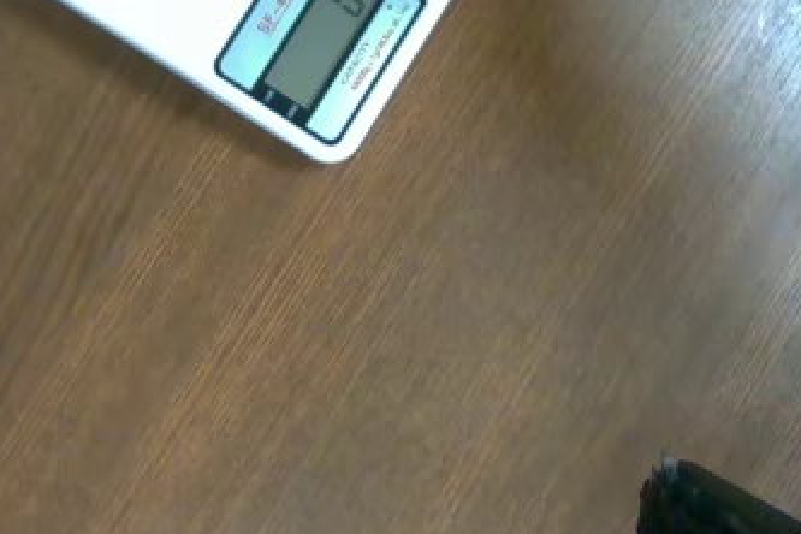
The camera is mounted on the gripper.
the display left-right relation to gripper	Right.
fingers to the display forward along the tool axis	9.1 inches.
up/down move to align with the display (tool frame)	0.5 inches up.
